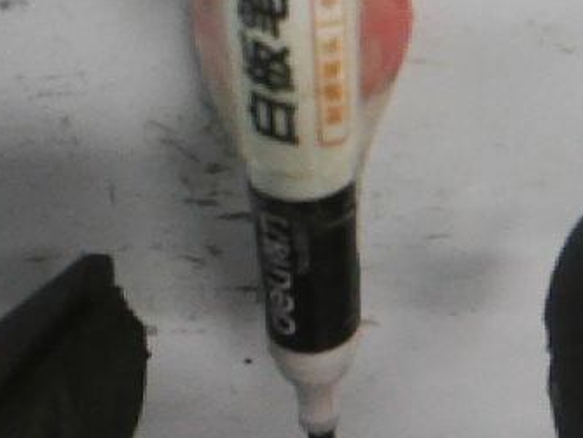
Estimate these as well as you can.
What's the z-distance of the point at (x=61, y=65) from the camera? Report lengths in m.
Looks like 0.128 m.
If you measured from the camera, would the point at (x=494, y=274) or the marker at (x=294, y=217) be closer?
The closer one is the marker at (x=294, y=217).
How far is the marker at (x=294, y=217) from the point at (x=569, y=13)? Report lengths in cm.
They're about 5.0 cm apart.
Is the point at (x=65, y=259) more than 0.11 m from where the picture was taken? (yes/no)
yes
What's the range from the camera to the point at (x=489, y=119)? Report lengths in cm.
Roughly 13.1 cm.
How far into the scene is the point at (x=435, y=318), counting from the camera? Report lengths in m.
Its depth is about 0.158 m.
